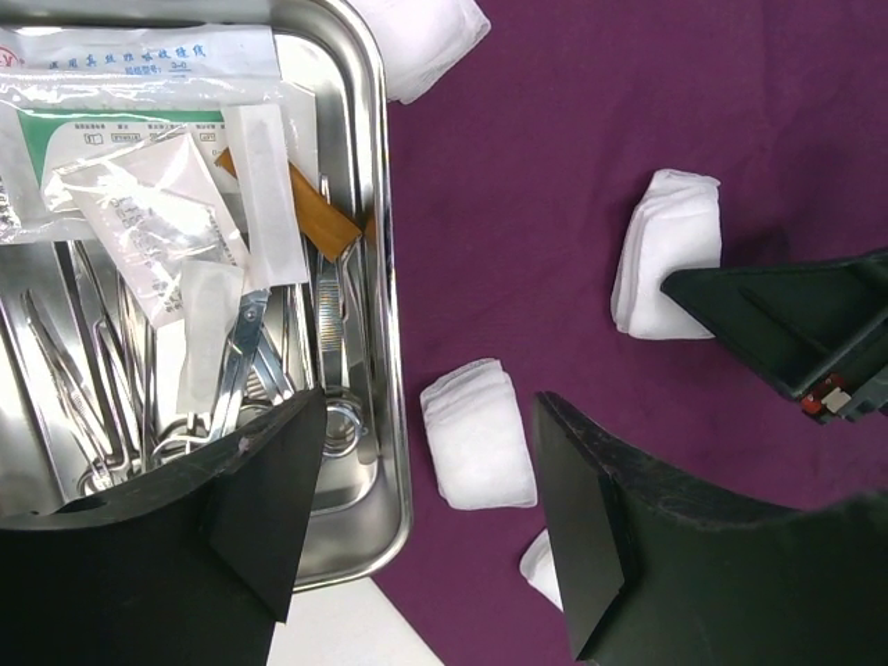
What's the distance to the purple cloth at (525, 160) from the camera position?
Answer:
25.4 cm.
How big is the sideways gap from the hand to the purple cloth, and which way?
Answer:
Right 4.2 cm.
